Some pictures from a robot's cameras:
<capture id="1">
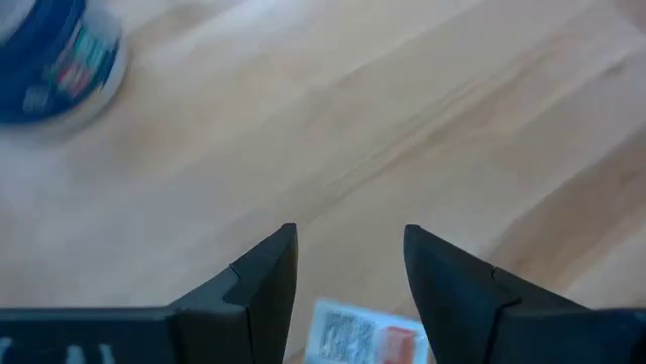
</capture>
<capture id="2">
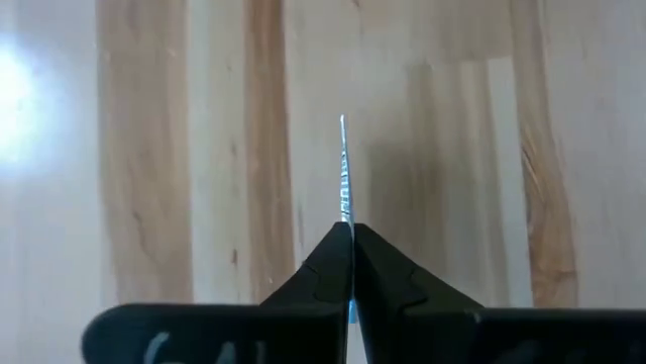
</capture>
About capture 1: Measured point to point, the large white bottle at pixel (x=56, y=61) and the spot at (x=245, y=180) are 11.3 centimeters apart.
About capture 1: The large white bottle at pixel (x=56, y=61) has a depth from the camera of 16.6 centimeters.
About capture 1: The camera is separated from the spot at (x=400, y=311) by 17.9 centimeters.
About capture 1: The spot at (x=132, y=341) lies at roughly 3.5 centimeters from the camera.
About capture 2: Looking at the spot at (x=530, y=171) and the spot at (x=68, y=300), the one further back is the spot at (x=68, y=300).
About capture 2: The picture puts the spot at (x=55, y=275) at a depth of 14.0 centimeters.
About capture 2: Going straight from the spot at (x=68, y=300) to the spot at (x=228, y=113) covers 10.6 centimeters.
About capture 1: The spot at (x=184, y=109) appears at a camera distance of 20.7 centimeters.
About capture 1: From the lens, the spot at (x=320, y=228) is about 19.0 centimeters away.
